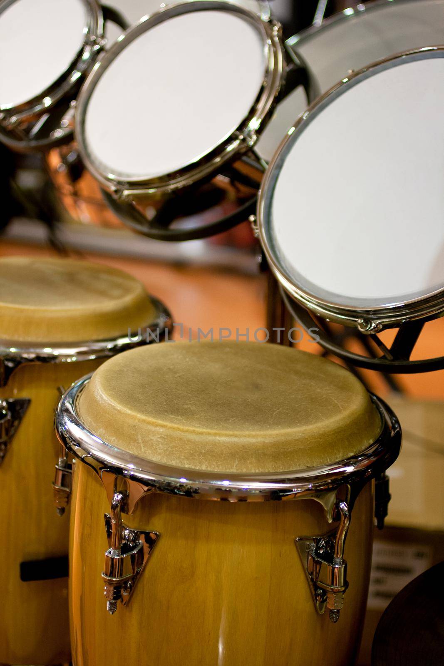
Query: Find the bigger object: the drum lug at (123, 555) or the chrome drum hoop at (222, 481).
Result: chrome drum hoop
